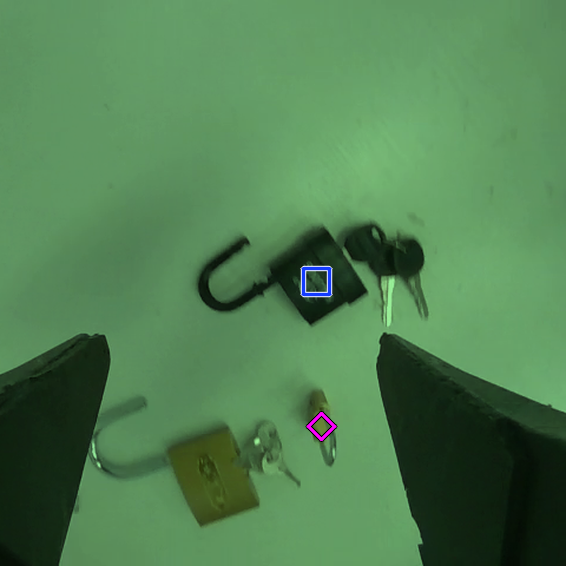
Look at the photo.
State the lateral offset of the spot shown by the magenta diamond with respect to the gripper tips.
Right: 6 cm.
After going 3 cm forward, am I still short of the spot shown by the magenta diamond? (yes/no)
Yes.
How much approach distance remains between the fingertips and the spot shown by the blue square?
12 cm.
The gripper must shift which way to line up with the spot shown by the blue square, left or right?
Right.
